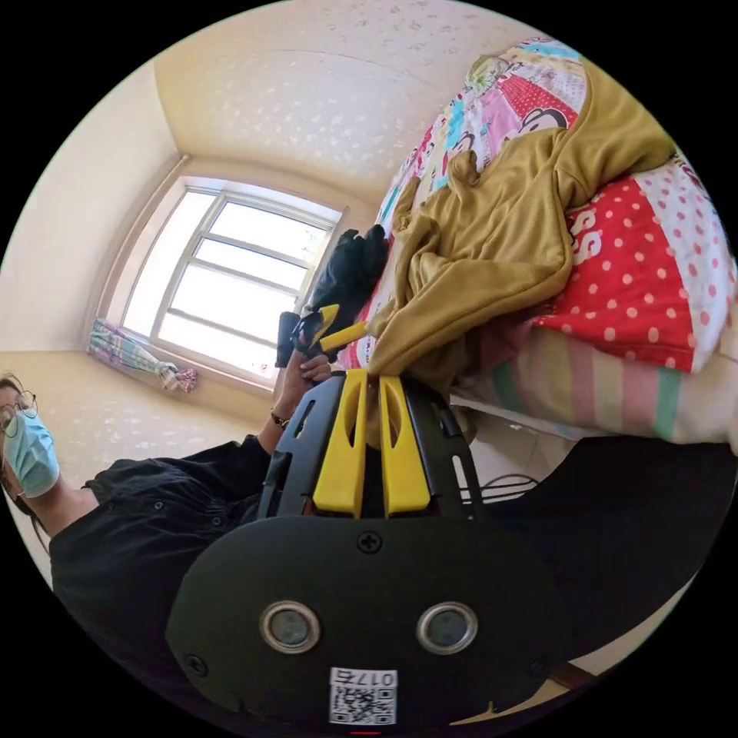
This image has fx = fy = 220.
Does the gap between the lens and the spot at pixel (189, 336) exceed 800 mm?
yes
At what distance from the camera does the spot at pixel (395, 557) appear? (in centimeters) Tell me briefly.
The estimated depth of the spot at pixel (395, 557) from the camera is 4.1 cm.
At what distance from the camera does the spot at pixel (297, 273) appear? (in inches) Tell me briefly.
The range from the camera to the spot at pixel (297, 273) is 70.0 in.
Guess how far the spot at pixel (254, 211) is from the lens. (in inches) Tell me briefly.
The camera sees the spot at pixel (254, 211) at a depth of 63.5 in.
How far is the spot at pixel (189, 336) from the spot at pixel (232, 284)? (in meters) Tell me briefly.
From the spot at pixel (189, 336) to the spot at pixel (232, 284) it is 0.624 m.
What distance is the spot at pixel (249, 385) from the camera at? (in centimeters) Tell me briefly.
The z-distance from the camera to the spot at pixel (249, 385) is 158.6 cm.
